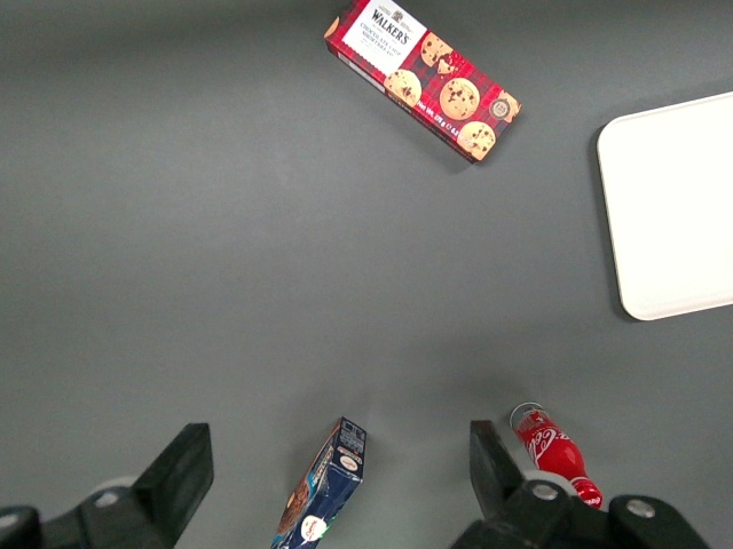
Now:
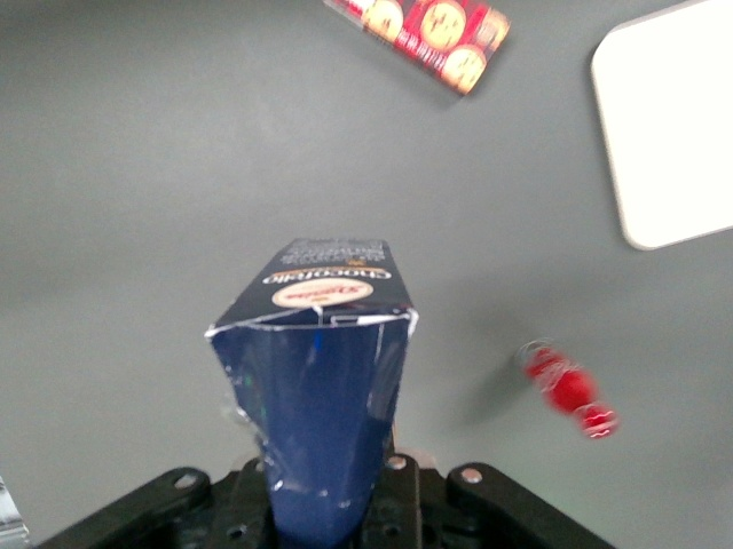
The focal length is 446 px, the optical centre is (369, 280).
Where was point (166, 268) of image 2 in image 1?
[167, 303]
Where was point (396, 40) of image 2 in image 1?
[415, 107]
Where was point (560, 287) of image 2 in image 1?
[555, 352]
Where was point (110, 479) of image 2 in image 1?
hidden
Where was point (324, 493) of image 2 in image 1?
moved
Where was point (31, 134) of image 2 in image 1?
[49, 161]
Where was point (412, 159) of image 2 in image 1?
[421, 217]
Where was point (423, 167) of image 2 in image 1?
[430, 226]
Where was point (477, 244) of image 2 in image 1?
[477, 303]
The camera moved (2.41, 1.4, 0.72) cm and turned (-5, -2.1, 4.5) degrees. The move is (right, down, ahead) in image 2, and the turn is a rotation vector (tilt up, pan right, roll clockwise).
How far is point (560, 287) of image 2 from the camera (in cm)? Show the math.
Same point in image 1: (555, 352)
Lens distortion: small
Corrected for the turn = (555, 352) rotated by (5, 2.1, -4.5) degrees = (576, 298)
Shift in x = 576 - 560 = 16 px
Pixels from centre = 576 - 369 = 207 px
Depth = (focal length * move right - pixels from centre * move ahead) / shift = (446 * 2.41 - 207 * 0.72) / 16 = (1074.86 - 149.04) / 16 = 925.82 / 16 = 57.9 cm
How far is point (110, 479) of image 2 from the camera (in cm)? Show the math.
Same point in image 1: hidden, so can't triangulate
Depth: about 62.4 cm
